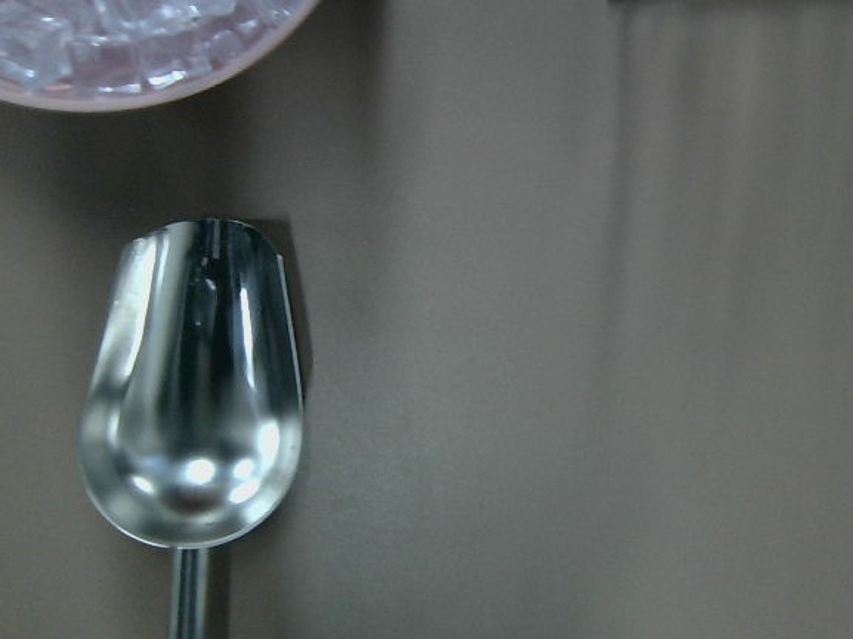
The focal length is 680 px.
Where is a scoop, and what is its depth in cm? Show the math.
Position in the image: (192, 420)
Opposite edges: (88, 402), (299, 452)
Apparent size = sqrt((299 - 88)**2 + (452 - 402)**2) = 217 px
True size ~ 9.6 cm
Depth = focal length * true size / apparent size = 680 * 9.6 / 217 = 30.1 cm
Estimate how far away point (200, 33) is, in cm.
24.4
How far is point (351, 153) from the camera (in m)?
0.332
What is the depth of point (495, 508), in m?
0.372
